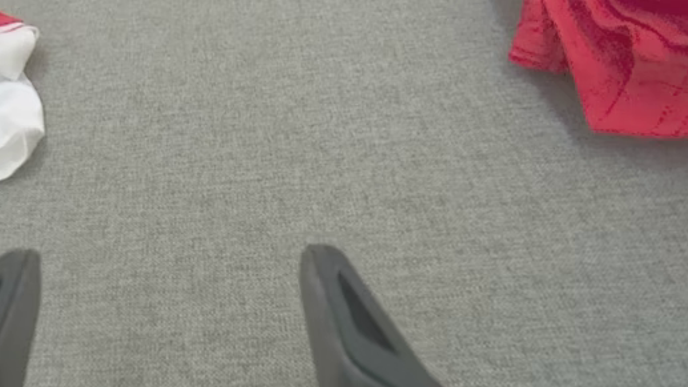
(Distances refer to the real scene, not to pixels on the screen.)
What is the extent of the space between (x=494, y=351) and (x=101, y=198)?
0.411ft

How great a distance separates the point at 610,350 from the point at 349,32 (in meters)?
0.15

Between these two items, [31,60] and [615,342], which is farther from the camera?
[31,60]

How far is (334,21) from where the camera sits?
279 millimetres

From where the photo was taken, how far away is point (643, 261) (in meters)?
0.19

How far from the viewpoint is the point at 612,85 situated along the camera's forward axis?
8.39 inches

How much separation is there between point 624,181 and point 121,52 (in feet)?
0.62

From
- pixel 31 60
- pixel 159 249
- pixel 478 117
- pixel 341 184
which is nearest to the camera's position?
pixel 159 249

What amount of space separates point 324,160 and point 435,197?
0.04 m

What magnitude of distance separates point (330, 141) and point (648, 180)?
0.308 ft

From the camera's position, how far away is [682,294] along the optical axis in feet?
0.61

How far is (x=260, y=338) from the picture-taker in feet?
0.56

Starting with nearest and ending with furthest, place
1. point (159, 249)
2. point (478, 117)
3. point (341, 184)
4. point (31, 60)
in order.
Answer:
point (159, 249) < point (341, 184) < point (478, 117) < point (31, 60)

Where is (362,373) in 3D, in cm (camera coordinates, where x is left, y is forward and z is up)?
(-0.2, 8.6, -2.4)

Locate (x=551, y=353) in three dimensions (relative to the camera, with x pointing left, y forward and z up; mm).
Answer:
(-51, 173, -40)

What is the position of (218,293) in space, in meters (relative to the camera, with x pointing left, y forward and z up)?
(0.035, 0.180, -0.028)

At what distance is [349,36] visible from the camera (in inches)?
10.65

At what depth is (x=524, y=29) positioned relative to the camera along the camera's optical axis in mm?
237

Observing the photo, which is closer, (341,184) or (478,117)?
(341,184)

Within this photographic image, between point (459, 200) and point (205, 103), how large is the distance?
0.10 m

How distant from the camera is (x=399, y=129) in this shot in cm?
22.9

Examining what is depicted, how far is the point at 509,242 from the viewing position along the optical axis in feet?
0.65
